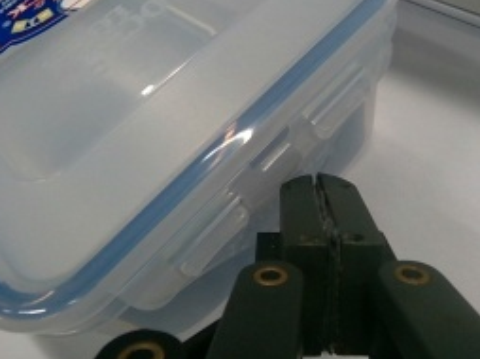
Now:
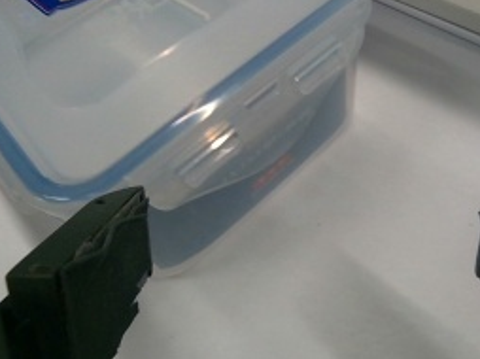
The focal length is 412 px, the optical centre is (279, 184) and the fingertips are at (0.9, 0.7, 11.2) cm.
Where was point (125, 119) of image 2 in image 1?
[109, 182]
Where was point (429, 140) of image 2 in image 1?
[463, 157]
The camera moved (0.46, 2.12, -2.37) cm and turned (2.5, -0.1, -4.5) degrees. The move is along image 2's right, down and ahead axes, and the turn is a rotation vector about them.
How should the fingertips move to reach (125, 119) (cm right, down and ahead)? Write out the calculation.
Same point in image 1: (109, 182)
Lens distortion: small
Without the rotation = (109, 182) rotated by (-2.5, 0.1, 4.5) degrees = (110, 187)
Parallax in y = 187 - 119 = 68 px
Pixels from centre = 187 - 184 = 3 px
Depth = (focal length × move down - pixels from centre × move ahead) / parallax = (412 × 2.12 - 3 × (-2.37)) / 68 = (873.44 - (-7.11)) / 68 = 880.55 / 68 = 12.9 cm
Right of the camera = (x - centre x) × depth / focal length = (125 - 279) × 12.9 / 412 = -4.8 cm
Down from the camera = (y - centre y) × depth / focal length = (119 - 184) × 12.9 / 412 = -2.0 cm
Offset = (right, down, depth) - fingertips = (-4.8, -2.0, 12.9) - (0.9, 0.7, 11.2) = (-5.7, -2.7, 1.7) cm
Would closing now pinch that exact spot? no
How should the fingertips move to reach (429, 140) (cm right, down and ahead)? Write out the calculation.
Same point in image 1: (463, 157)
Lens distortion: small
Without the rotation = (463, 157) rotated by (-2.5, 0.1, 4.5) degrees = (464, 190)
Parallax in y = 190 - 140 = 50 px
Pixels from centre = 190 - 184 = 6 px
Depth = (focal length × move down - pixels from centre × move ahead) / parallax = (412 × 2.12 - 6 × (-2.37)) / 50 = (873.44 - (-14.22)) / 50 = 887.66 / 50 = 17.8 cm
Right of the camera = (x - centre x) × depth / focal length = (429 - 279) × 17.8 / 412 = 6.5 cm
Down from the camera = (y - centre y) × depth / focal length = (140 - 184) × 17.8 / 412 = -1.9 cm
Offset = (right, down, depth) - fingertips = (6.5, -1.9, 17.8) - (0.9, 0.7, 11.2) = (5.6, -2.6, 6.6) cm
Would closing now pinch that exact spot? no
